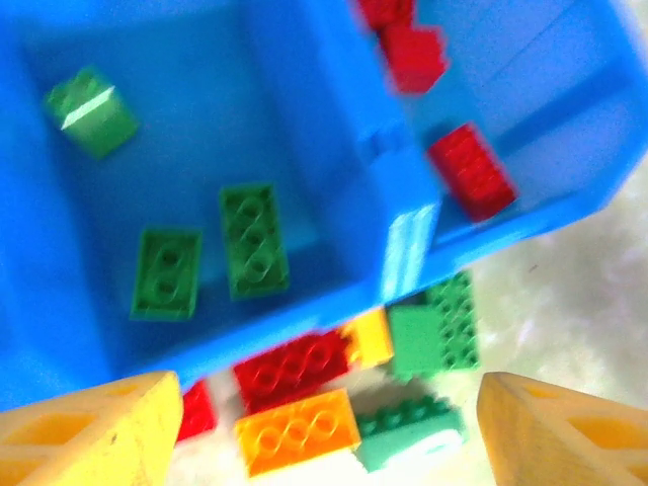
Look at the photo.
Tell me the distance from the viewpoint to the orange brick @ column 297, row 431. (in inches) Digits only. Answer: 8.8
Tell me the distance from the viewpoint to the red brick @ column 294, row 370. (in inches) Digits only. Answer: 9.0
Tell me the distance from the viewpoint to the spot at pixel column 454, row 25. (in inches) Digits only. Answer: 11.7
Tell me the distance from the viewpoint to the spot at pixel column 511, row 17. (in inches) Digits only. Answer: 9.9
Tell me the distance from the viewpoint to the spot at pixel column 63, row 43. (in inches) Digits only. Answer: 9.7
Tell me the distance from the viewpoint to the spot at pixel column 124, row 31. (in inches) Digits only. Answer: 10.1
